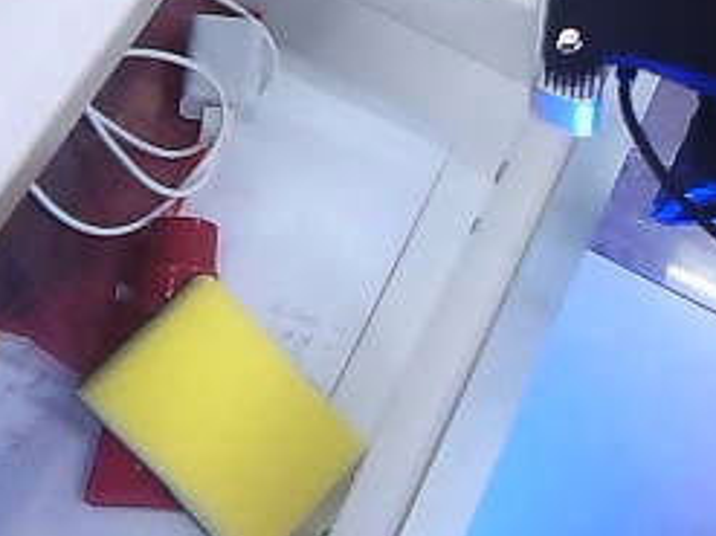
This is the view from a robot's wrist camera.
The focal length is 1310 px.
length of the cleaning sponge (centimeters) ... 10
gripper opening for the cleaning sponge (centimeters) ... 7
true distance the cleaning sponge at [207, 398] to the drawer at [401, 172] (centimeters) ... 16
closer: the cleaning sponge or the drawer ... cleaning sponge
